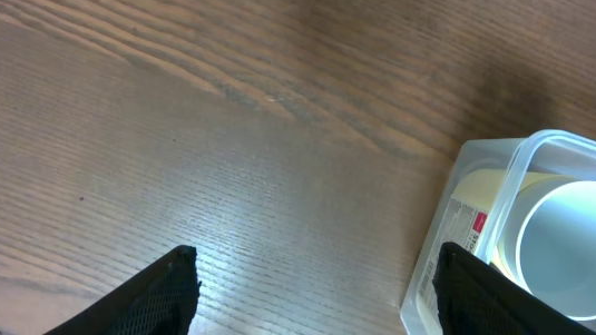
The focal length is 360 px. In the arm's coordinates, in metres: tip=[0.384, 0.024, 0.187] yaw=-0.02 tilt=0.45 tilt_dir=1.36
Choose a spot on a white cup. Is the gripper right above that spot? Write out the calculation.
White cup: pixel (575, 246)
Going straight down, the gripper lands at: (284, 172)
Offset right in the image ≈ 0.186 m
Offset up in the image ≈ -0.039 m
Image right, in the arm's axes = (cos(yaw), sin(yaw)) = (cos(-0.02), sin(-0.02)) = (1.000, -0.020)
Image up, in the arm's axes = (-sin(yaw), cos(yaw)) = (0.020, 1.000)
Move = offset right × image right + offset up × image up = 0.186 × (1.000, -0.020) + (-0.039) × (0.020, 1.000) = (0.185, -0.043) m
Target = tip + move = (0.384, 0.024) + (0.185, -0.043) = (0.569, -0.019) m
Length of the move = √(0.185² + (-0.043)²) = 0.190 m
Lined up (within 0.02 m)? 0.190 ≥ 0.02, so no
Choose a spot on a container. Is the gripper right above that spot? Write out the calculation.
Container: pixel (500, 164)
Going straight down, the gripper lands at: (284, 172)
Offset right in the image ≈ 0.132 m
Offset up in the image ≈ 0.015 m
Image right, in the arm's axes = (cos(yaw), sin(yaw)) = (cos(-0.02), sin(-0.02)) = (1.000, -0.020)
Image up, in the arm's axes = (-sin(yaw), cos(yaw)) = (0.020, 1.000)
Move = offset right × image right + offset up × image up = 0.132 × (1.000, -0.020) + 0.015 × (0.020, 1.000) = (0.132, 0.012) m
Target = tip + move = (0.384, 0.024) + (0.132, 0.012) = (0.516, 0.036) m
Length of the move = √(0.132² + 0.012²) = 0.133 m
Lined up (within 0.02 m)? 0.133 ≥ 0.02, so no
